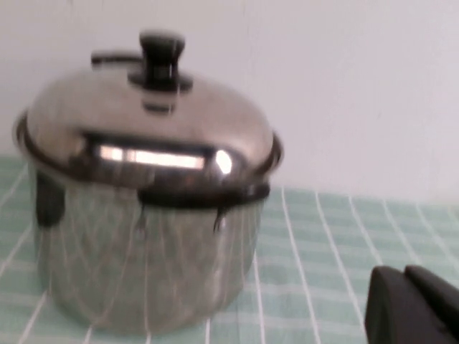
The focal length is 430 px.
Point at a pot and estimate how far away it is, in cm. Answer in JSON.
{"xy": [152, 160], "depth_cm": 29.8}
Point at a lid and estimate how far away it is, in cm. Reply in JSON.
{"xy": [130, 122], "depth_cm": 31.4}
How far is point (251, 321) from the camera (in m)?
0.386
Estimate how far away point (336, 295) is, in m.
0.431
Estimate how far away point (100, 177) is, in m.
0.296
